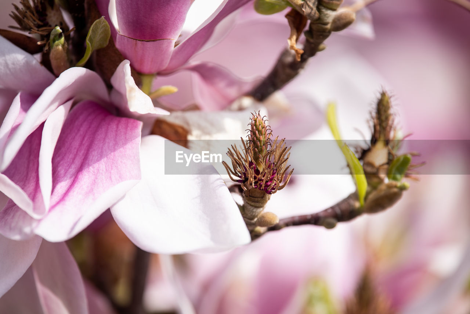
Input: Find the true width of the pink and white petal @ [179, 207]. A rough figure will do. Say it as you would aloud.
Output: Four centimetres
Input: Whats the length of the flower bud @ [58, 52]
A rough figure will do. Say it as you would aloud.
Output: Two centimetres
Input: How long do you think the green leaf @ [347, 154] is? A rough figure will do. Say it as you would aloud.
Output: Four centimetres
Input: Tell me if the brown branch @ [322, 216] is wider than 2 centimetres. (Y/N)
Output: N
